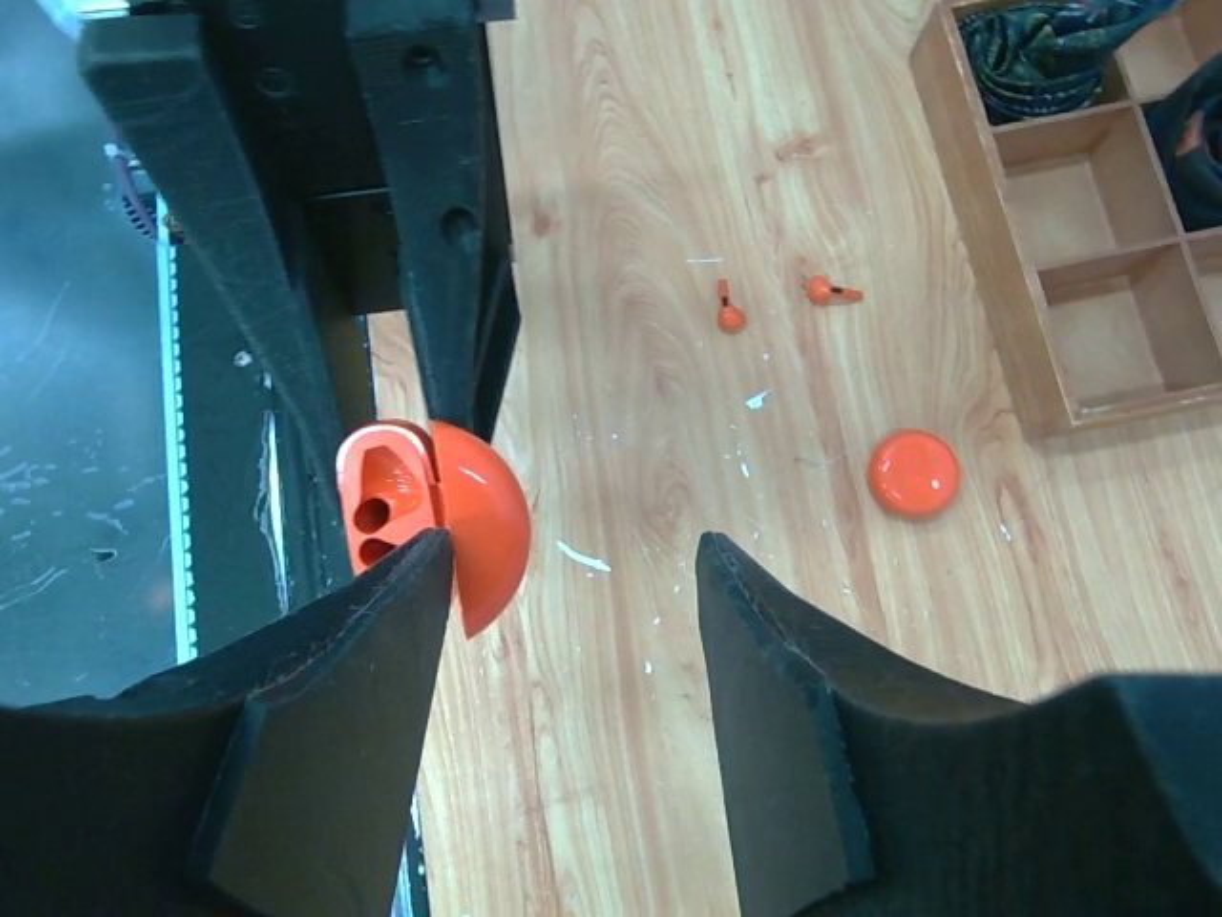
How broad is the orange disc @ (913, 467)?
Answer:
roughly 4.8 cm
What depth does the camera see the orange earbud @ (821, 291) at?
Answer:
The depth is 44.3 cm.
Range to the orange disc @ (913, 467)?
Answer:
Estimated at 41.1 cm.
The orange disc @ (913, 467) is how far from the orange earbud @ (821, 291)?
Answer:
11.7 cm or so.
